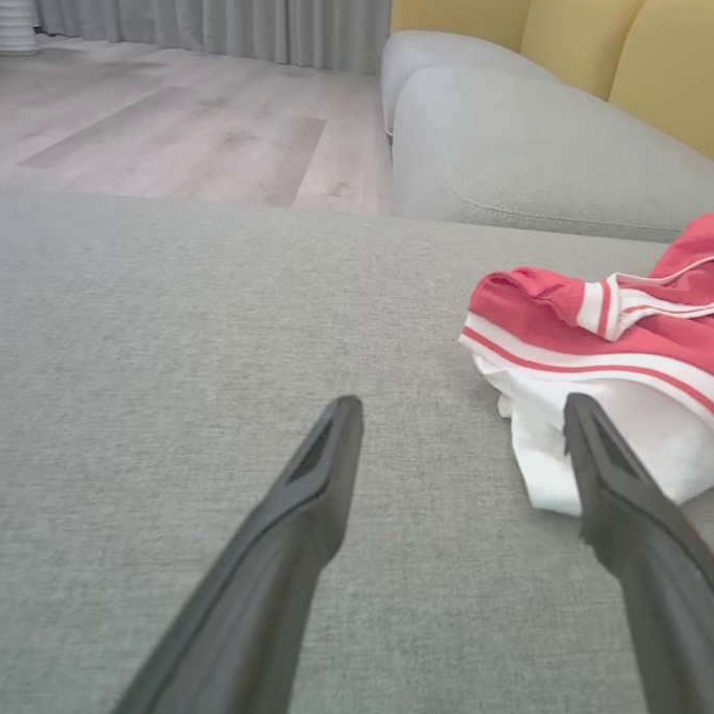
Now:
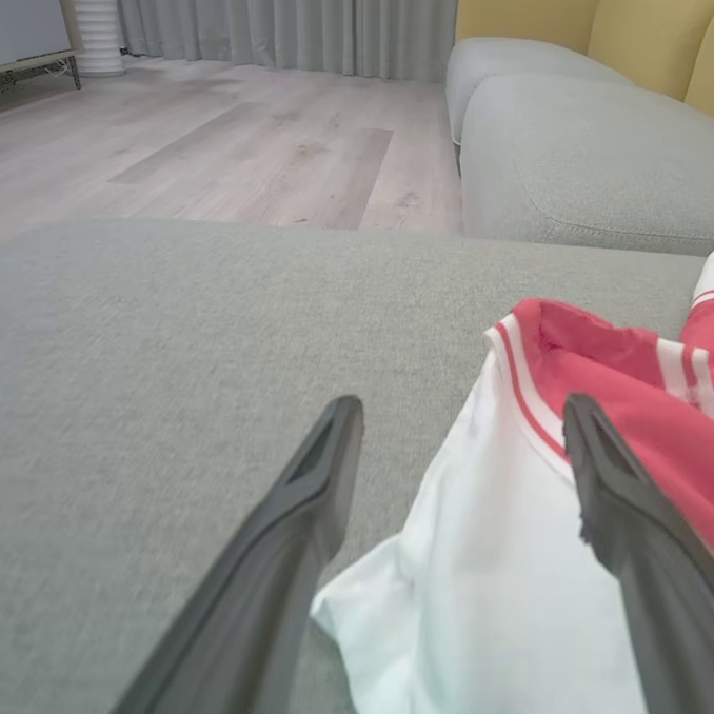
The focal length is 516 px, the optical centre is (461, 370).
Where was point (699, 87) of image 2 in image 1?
[622, 87]
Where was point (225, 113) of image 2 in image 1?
[148, 97]
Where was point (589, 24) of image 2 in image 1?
[521, 23]
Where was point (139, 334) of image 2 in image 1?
[27, 293]
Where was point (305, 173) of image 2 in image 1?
[233, 160]
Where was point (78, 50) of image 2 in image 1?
out of view
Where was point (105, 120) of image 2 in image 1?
[15, 101]
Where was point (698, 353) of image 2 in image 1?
moved
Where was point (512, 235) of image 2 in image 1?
[432, 218]
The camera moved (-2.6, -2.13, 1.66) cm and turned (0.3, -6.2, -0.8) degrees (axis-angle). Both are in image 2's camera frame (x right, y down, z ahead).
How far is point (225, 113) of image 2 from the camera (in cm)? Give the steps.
In image 1: (148, 97)
Lens distortion: too large to triangulate
Estimated depth ≈ 213.0 cm
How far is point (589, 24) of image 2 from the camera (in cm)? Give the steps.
In image 1: (521, 23)
Lens distortion: too large to triangulate
Estimated depth ≈ 234.1 cm
